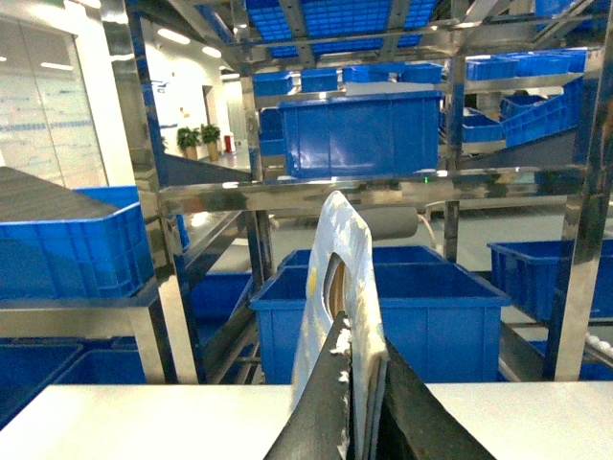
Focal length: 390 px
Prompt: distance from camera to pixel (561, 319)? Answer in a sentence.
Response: Pixel (561, 319) has a depth from the camera of 596mm.

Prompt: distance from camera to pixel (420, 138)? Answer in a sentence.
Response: Pixel (420, 138) has a depth from the camera of 811mm.

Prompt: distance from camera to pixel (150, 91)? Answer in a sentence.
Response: Pixel (150, 91) has a depth from the camera of 572mm.

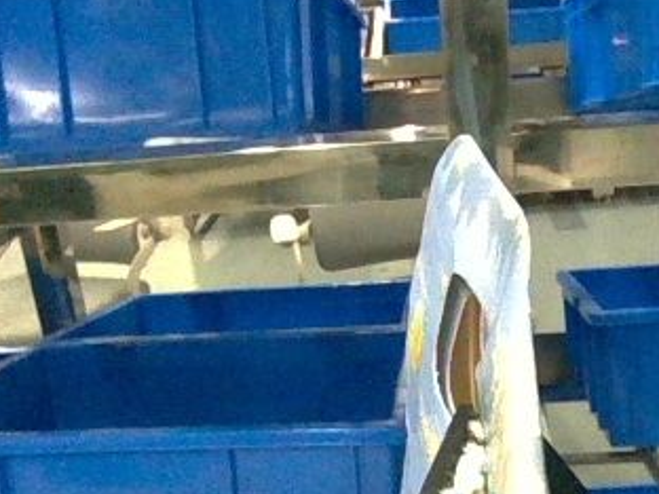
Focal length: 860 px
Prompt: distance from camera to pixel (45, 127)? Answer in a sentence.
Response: Pixel (45, 127) has a depth from the camera of 835mm.

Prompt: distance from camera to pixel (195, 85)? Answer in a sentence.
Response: Pixel (195, 85) has a depth from the camera of 804mm.

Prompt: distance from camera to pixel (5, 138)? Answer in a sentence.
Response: Pixel (5, 138) has a depth from the camera of 844mm.

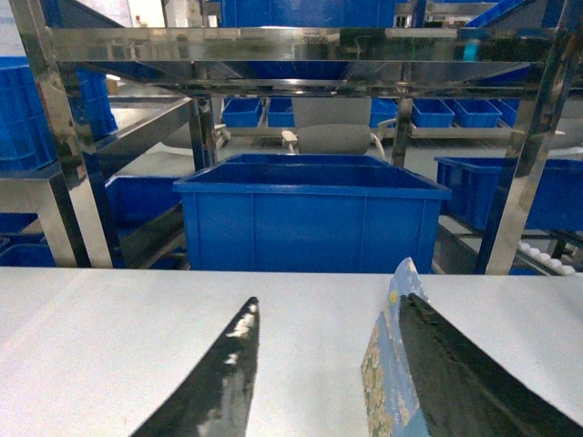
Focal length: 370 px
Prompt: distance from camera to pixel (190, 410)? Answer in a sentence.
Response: Pixel (190, 410) has a depth from the camera of 62mm.

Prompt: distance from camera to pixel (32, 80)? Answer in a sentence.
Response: Pixel (32, 80) has a depth from the camera of 585mm.

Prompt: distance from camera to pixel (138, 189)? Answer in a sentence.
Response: Pixel (138, 189) has a depth from the camera of 1434mm.

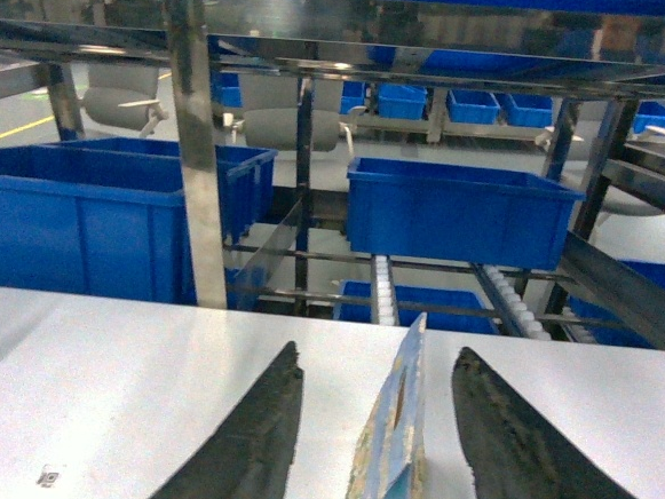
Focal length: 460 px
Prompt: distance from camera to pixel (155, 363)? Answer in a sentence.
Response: Pixel (155, 363) has a depth from the camera of 482mm.

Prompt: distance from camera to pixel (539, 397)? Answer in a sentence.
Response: Pixel (539, 397) has a depth from the camera of 462mm.

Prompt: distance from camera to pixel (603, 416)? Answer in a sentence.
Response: Pixel (603, 416) has a depth from the camera of 445mm.

